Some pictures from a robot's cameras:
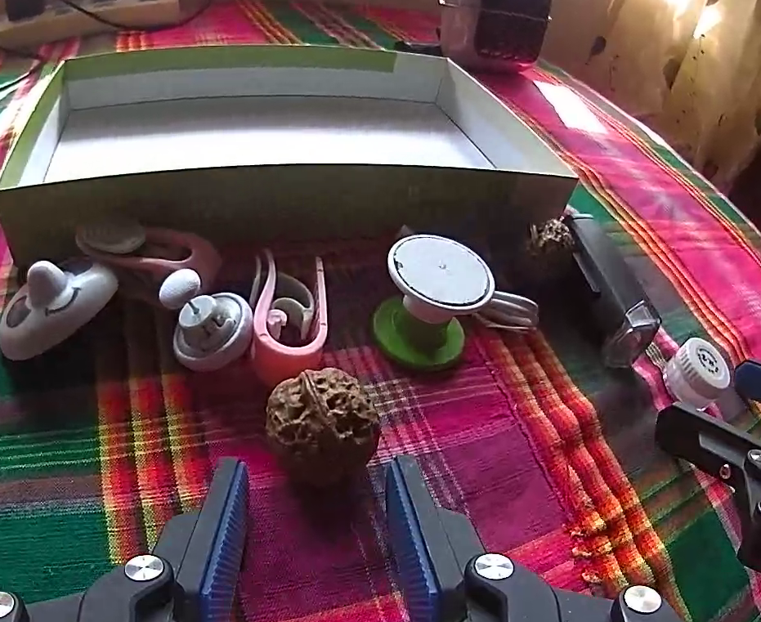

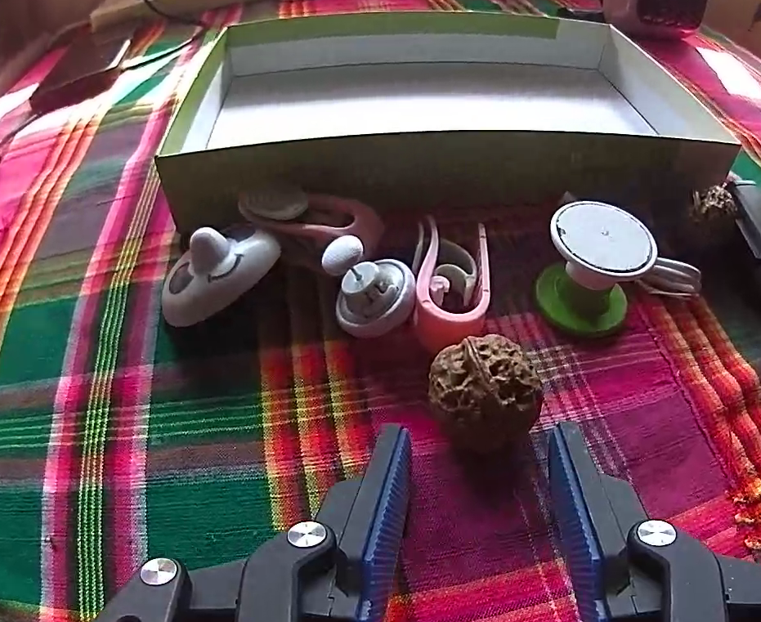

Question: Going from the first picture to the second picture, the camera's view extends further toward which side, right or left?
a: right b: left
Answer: b: left

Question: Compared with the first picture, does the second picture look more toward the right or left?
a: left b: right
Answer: a: left

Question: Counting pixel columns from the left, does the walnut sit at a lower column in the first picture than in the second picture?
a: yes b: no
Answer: a: yes

